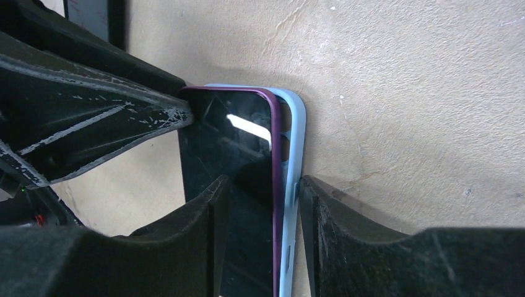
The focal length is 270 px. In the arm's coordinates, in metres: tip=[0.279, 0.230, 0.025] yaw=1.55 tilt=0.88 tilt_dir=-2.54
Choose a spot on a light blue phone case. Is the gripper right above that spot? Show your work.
Light blue phone case: pixel (292, 166)
Going straight down, the gripper lands at: (264, 180)
Error right in the picture ≈ 0.017 m
Error up in the picture ≈ 0.010 m
Picture right, in the arm's axes = (cos(yaw), sin(yaw)) = (cos(1.55), sin(1.55)) = (0.021, 1.000)
Picture up, in the arm's axes = (-sin(yaw), cos(yaw)) = (-1.000, 0.021)
Move = error right × picture right + error up × picture up = 0.017 × (0.021, 1.000) + 0.010 × (-1.000, 0.021) = (-0.010, 0.017) m
New position = tip + move = (0.279, 0.230) + (-0.010, 0.017) = (0.269, 0.247) m
Distance to move = √((-0.010)² + 0.017²) = 0.01972 m
Lined up (within 0.02 m)? 0.01972 < 0.02, so yes
